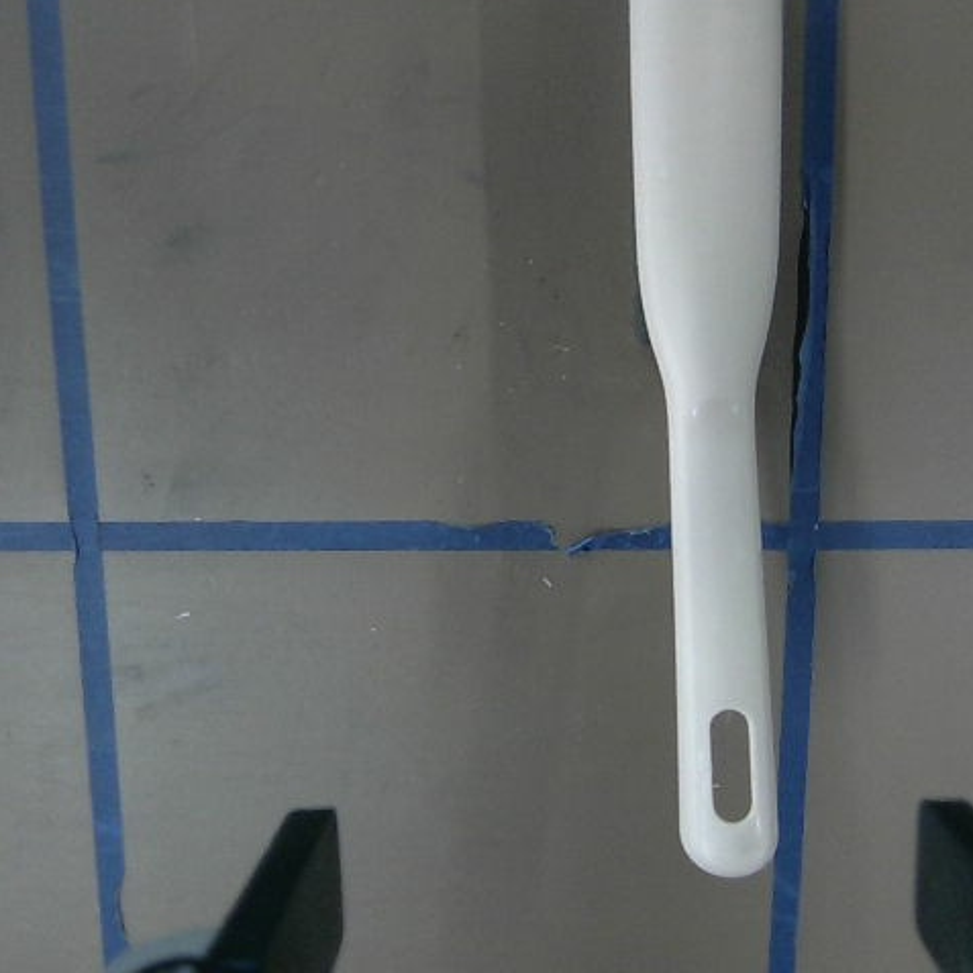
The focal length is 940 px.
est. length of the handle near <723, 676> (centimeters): 12.2
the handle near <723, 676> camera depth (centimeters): 24.0
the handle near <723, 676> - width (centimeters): 2.3
